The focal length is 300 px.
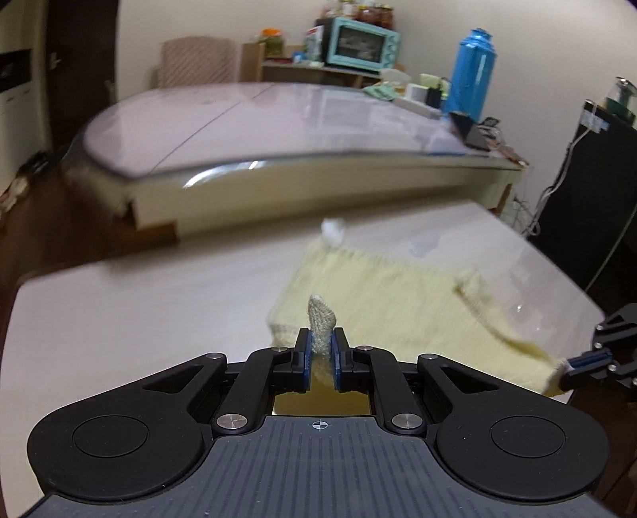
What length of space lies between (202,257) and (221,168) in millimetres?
105

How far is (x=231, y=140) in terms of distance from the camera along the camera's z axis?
0.380 meters

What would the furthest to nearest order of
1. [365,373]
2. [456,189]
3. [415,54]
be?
[415,54] → [456,189] → [365,373]

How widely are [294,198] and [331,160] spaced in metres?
0.071

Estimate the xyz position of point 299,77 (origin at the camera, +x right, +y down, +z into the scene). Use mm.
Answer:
(-105, -1042, 1456)

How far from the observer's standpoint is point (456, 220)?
0.495 meters

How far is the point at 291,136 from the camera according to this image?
1.383ft

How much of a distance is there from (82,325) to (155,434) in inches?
10.49

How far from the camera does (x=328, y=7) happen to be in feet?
4.303

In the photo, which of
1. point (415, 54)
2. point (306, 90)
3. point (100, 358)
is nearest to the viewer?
point (100, 358)

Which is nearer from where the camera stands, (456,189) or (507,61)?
(456,189)

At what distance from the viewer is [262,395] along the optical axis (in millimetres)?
71

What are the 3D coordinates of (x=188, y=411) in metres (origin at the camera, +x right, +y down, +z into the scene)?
(-0.032, 0.037, 0.061)

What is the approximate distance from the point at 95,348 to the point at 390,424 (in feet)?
0.901

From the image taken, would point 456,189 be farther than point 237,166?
Yes

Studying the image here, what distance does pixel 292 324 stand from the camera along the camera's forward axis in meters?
0.275

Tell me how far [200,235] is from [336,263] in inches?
6.98

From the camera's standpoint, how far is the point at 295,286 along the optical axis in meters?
0.317

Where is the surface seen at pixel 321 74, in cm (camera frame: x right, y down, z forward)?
(1.5, -109.1, 149.7)

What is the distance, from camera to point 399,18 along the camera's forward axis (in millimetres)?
1355

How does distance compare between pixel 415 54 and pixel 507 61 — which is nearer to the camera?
pixel 507 61

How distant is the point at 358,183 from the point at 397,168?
75mm

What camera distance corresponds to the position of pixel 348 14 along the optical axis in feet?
4.105
